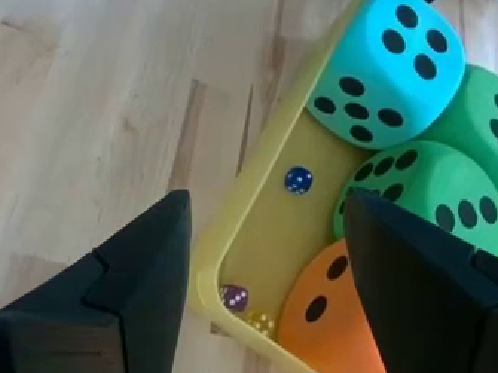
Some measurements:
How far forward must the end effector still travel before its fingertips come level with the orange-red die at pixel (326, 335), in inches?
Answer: 4.0 in.
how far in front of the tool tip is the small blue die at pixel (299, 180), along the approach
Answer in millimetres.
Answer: 207 mm.
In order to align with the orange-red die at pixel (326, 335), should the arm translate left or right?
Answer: Right.
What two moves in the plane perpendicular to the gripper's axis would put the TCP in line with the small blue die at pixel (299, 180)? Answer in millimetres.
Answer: Right 36 mm, then down 90 mm.
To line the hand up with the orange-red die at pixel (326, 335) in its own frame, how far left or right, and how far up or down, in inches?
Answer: Right 1.5 in, then down 5.0 in.
